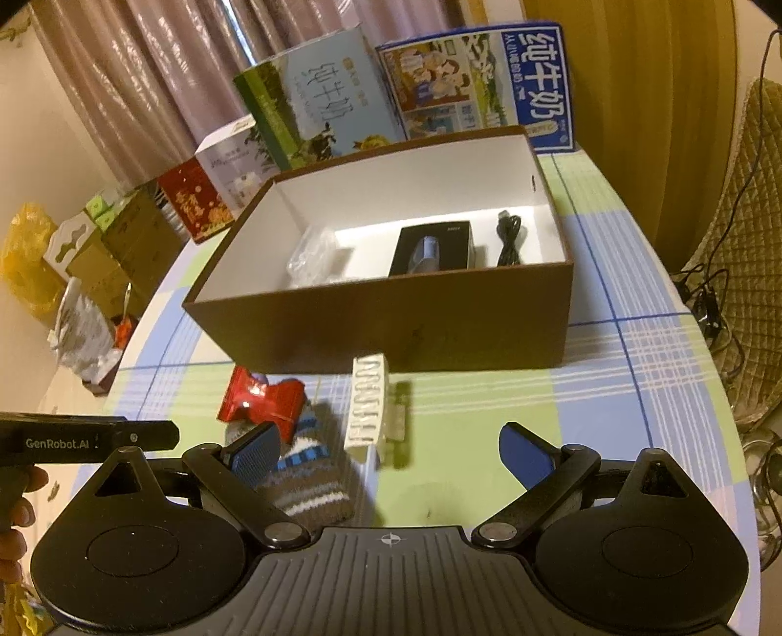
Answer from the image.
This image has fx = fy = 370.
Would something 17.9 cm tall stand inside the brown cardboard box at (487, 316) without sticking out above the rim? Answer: no
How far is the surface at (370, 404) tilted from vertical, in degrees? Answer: 86
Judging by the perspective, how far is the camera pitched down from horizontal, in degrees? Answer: 46
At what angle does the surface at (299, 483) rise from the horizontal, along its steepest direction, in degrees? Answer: 16
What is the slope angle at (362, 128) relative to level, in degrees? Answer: 89
